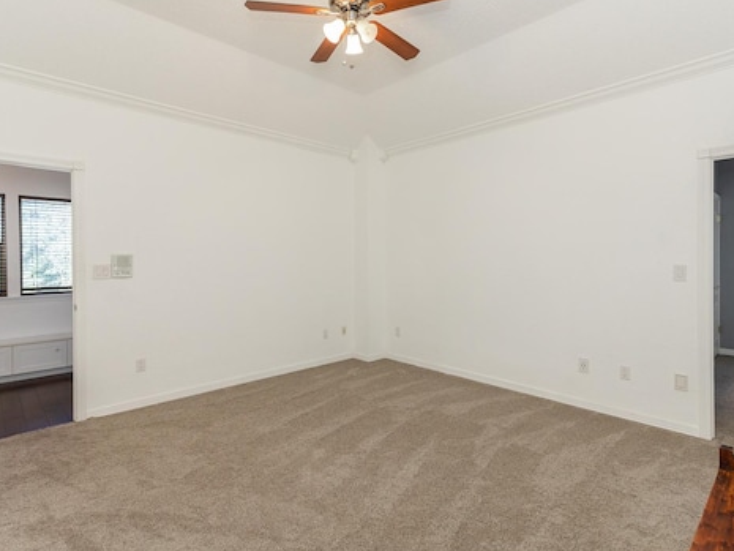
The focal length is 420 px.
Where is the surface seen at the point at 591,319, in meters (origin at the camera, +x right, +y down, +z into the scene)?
(2.04, 0.40, 3.82)

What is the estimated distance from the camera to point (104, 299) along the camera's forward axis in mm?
3763

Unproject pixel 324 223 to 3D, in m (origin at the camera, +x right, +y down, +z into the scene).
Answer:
(-0.55, -0.69, 5.46)

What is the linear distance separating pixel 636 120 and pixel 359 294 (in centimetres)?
364

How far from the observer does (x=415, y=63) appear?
385 centimetres

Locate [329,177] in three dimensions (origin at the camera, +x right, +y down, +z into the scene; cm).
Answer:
(-49, -129, 549)

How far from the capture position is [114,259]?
379 centimetres

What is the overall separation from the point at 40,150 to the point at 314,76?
2.45 metres

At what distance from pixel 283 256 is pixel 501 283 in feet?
8.26

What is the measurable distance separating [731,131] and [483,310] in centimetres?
258

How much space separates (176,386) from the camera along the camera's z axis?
4.22 meters

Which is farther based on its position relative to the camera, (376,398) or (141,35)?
(376,398)

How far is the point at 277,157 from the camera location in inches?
195

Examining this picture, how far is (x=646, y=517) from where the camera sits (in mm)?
2263

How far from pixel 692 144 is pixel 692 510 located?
257cm

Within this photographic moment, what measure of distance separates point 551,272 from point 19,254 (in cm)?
614

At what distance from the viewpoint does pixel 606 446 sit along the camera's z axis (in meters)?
3.10

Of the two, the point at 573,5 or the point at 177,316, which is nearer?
the point at 573,5

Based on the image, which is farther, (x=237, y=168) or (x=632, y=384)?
(x=237, y=168)

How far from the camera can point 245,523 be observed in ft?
7.41

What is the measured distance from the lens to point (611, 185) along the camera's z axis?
11.9 ft

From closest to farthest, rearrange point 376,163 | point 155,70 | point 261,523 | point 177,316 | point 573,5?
1. point 261,523
2. point 573,5
3. point 155,70
4. point 177,316
5. point 376,163

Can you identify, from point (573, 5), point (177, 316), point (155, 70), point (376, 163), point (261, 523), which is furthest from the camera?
point (376, 163)
